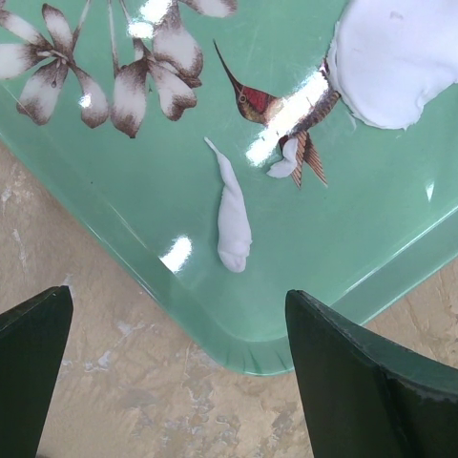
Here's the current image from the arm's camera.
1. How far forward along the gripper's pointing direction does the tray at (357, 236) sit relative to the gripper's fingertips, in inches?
2.5 in
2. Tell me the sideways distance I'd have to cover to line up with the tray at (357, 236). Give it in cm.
right by 9.2 cm
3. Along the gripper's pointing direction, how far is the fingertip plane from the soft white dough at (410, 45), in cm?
10.1 cm
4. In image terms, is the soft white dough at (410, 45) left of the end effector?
no
